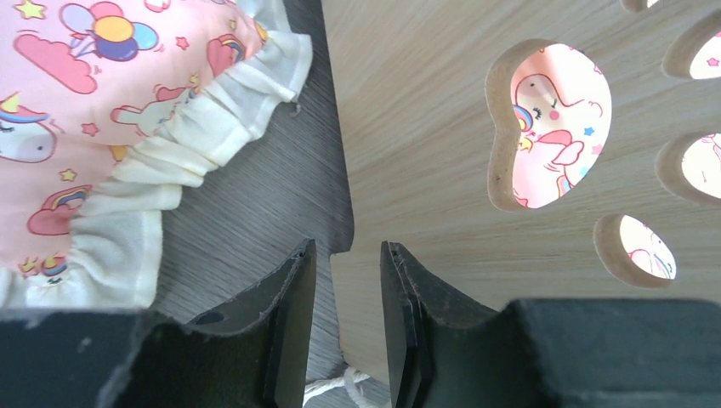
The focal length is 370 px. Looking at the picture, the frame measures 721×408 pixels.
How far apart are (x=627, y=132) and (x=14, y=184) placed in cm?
21.1

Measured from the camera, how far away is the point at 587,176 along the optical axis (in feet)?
0.309

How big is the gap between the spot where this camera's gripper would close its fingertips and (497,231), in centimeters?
5.7

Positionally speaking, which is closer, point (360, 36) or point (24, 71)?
point (24, 71)

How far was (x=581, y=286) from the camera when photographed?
98 millimetres

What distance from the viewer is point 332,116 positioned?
0.280 m

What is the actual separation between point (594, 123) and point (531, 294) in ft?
0.307

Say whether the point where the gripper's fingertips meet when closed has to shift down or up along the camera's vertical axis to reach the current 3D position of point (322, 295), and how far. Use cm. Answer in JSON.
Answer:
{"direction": "down", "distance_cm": 4.5}

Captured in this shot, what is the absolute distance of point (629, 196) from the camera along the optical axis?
0.086 meters

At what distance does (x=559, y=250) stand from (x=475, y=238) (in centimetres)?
3.3

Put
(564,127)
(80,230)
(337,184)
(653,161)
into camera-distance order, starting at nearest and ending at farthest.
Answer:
1. (653,161)
2. (564,127)
3. (80,230)
4. (337,184)

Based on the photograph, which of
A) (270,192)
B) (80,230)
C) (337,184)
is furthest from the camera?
(337,184)

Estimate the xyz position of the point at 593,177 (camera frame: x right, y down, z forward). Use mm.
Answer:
(59, -7, 93)

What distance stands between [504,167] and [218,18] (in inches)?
7.08

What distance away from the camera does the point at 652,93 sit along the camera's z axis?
80mm

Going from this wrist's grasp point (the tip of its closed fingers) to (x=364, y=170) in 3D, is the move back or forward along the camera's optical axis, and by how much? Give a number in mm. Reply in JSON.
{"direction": "forward", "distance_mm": 53}

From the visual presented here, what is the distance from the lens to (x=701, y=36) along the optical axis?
74 mm

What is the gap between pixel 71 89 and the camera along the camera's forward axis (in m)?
0.156

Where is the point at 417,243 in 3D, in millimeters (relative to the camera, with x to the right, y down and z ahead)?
(25, 17, 165)

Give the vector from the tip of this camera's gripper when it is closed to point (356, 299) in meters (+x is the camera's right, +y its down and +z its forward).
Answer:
(0.001, 0.041, 0.079)

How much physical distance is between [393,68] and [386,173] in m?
0.050

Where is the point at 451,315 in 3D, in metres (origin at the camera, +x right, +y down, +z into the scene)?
(0.018, 0.022, 0.074)

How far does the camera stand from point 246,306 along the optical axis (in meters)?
0.082

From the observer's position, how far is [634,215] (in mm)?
85

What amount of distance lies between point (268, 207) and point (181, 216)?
0.053 meters

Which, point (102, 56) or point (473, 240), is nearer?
point (473, 240)

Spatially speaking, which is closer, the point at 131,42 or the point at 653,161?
the point at 653,161
